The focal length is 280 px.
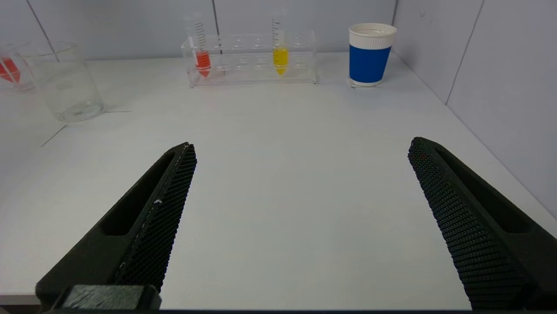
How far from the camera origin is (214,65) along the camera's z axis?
1.971 feet

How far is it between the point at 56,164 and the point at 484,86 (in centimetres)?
55.2

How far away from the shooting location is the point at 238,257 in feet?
0.798

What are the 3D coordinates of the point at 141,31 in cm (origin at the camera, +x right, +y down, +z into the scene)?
(-31.9, -29.6, 64.5)

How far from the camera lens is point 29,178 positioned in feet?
1.102

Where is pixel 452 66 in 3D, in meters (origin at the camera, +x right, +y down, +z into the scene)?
(0.260, -0.142, 0.426)

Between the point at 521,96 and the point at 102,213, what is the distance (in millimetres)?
457

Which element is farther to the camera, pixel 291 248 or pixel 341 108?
pixel 341 108

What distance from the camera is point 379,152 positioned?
35.4cm

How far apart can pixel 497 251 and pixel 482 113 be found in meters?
0.364

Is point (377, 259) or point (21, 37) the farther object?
point (21, 37)

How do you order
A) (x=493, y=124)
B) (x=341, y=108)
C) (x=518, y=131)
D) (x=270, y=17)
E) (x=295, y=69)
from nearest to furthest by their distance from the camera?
(x=518, y=131), (x=493, y=124), (x=341, y=108), (x=295, y=69), (x=270, y=17)

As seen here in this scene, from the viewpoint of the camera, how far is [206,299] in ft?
0.706

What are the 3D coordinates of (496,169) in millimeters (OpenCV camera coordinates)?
(248, 10, 322)

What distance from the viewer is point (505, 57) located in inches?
12.71

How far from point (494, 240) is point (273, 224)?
0.210 meters

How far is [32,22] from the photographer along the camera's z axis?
0.629 m

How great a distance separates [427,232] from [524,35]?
0.236 metres

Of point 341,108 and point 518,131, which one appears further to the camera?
point 341,108

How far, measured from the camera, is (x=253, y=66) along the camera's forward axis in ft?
1.943

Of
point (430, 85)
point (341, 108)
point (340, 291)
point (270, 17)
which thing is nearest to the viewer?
point (340, 291)

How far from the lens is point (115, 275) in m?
0.067

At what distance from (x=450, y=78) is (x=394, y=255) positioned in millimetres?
326
